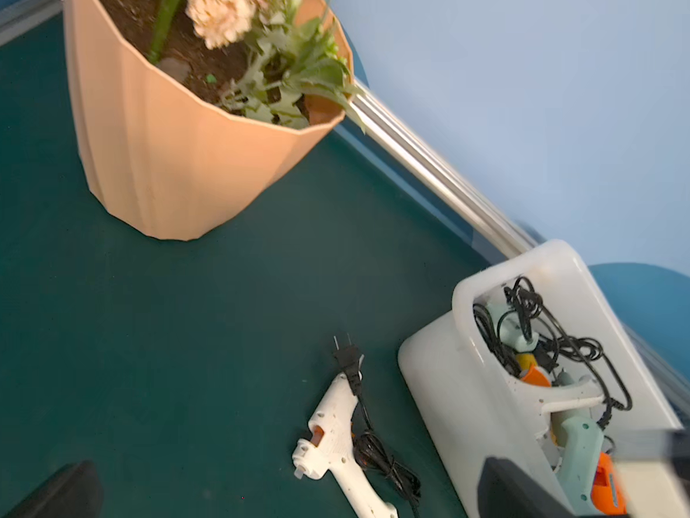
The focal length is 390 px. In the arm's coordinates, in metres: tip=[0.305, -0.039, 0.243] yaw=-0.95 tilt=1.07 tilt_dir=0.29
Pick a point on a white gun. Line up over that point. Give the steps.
White gun: at (340, 441)
Where the gripper would land: (123, 475)
Error right in the picture: about 0.170 m
Error up in the picture: about 0.022 m
Picture right, in the arm's axes = (cos(yaw), sin(yaw)) = (cos(-0.95), sin(-0.95)) = (0.582, -0.813)
Picture up, in the arm's axes = (-sin(yaw), cos(yaw)) = (0.813, 0.582)
Move = error right * picture right + error up * picture up = 0.170 * (0.582, -0.813) + 0.022 * (0.813, 0.582) = (0.117, -0.125) m
New position = tip + move = (0.305, -0.039) + (0.117, -0.125) = (0.422, -0.164) m
Length of the move = sqrt(0.117^2 + (-0.125)^2) = 0.171 m
Lined up before the move (within 0.02 m)? 0.171 >= 0.02, so no
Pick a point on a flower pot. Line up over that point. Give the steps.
Flower pot: at (165, 155)
Where the gripper would land: (123, 475)
Error right in the picture: about -0.028 m (measured in the arm's xy plane; from this camera angle, the point appears right of the landing spot)
Error up in the picture: about 0.154 m
Picture right, in the arm's axes = (cos(yaw), sin(yaw)) = (cos(-0.95), sin(-0.95)) = (0.582, -0.813)
Picture up, in the arm's axes = (-sin(yaw), cos(yaw)) = (0.813, 0.582)
Move = error right * picture right + error up * picture up = -0.028 * (0.582, -0.813) + 0.154 * (0.813, 0.582) = (0.109, 0.112) m
New position = tip + move = (0.305, -0.039) + (0.109, 0.112) = (0.414, 0.073) m
Length of the move = sqrt(0.109^2 + 0.112^2) = 0.156 m
Lined up before the move (within 0.02 m)? 0.156 >= 0.02, so no
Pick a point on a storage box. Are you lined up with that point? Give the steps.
Storage box: at (430, 380)
Where the gripper would land: (123, 475)
Error right in the picture: about 0.266 m
Error up in the picture: about 0.076 m
Picture right, in the arm's axes = (cos(yaw), sin(yaw)) = (cos(-0.95), sin(-0.95)) = (0.582, -0.813)
Picture up, in the arm's axes = (-sin(yaw), cos(yaw)) = (0.813, 0.582)
Move = error right * picture right + error up * picture up = 0.266 * (0.582, -0.813) + 0.076 * (0.813, 0.582) = (0.217, -0.172) m
New position = tip + move = (0.305, -0.039) + (0.217, -0.172) = (0.522, -0.211) m
Length of the move = sqrt(0.217^2 + (-0.172)^2) = 0.277 m
Lined up (within 0.02 m)? 0.277 >= 0.02, so no
